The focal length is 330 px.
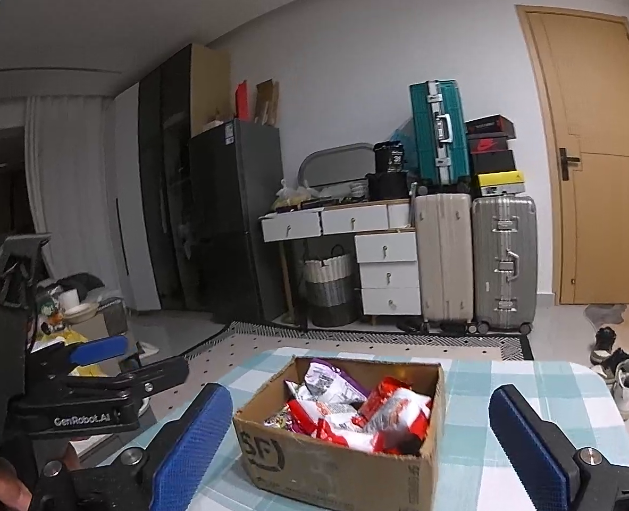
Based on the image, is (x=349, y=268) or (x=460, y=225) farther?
(x=349, y=268)

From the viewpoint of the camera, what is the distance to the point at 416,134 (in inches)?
70.69

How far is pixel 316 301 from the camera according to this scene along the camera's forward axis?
2261mm

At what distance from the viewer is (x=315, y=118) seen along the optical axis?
8.204 ft

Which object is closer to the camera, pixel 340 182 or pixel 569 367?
pixel 569 367

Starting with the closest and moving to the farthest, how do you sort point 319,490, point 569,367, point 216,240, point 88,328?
point 319,490
point 569,367
point 88,328
point 216,240

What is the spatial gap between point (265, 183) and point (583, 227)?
94.86 inches

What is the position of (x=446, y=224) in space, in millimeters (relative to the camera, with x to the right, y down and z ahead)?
(739, -188, 1735)

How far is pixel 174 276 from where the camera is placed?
3006mm

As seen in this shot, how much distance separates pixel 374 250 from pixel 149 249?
236.9cm

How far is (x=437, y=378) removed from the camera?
0.370m

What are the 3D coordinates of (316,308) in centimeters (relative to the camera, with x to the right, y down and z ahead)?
(1.0, 37.2, 227.8)

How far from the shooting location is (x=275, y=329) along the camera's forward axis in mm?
2372

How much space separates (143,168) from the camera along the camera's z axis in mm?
2975

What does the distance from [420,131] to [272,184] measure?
4.085ft

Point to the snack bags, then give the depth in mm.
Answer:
[362,410], 364 mm

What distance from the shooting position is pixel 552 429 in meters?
0.062

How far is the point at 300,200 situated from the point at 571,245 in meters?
1.987
